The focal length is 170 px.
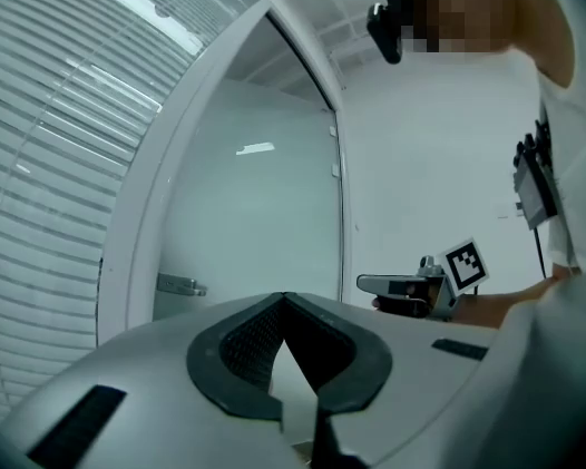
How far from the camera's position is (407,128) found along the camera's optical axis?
1.069 m

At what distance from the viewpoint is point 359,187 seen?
47.38 inches

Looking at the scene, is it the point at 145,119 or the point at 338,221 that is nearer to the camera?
the point at 145,119

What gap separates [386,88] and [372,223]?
1446 millimetres

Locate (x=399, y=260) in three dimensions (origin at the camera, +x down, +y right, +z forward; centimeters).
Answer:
(17.2, 66.3, 97.7)

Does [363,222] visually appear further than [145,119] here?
Yes

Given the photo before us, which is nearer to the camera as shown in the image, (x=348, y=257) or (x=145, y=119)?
(x=145, y=119)

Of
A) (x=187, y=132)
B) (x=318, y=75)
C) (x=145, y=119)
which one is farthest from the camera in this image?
(x=318, y=75)

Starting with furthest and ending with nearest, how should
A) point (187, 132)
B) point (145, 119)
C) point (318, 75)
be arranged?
point (318, 75), point (187, 132), point (145, 119)

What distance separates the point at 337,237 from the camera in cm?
97.0

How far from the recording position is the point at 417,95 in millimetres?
1037

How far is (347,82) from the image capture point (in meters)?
1.518

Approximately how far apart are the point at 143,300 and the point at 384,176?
1385 mm

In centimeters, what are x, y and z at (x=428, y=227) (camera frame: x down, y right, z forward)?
(-2.0, 84.7, 91.3)

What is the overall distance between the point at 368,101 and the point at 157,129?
1.884 metres

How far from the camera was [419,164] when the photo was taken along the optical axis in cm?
98.9

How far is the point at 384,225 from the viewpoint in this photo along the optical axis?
3.482ft

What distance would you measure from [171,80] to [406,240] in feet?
4.160

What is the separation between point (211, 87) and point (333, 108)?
127.8 centimetres

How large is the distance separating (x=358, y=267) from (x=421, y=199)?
2.022 feet

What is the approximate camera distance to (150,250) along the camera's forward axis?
200 mm

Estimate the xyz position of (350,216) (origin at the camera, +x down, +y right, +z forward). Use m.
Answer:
(-0.109, 0.368, 1.051)

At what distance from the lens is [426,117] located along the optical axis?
98.4 centimetres
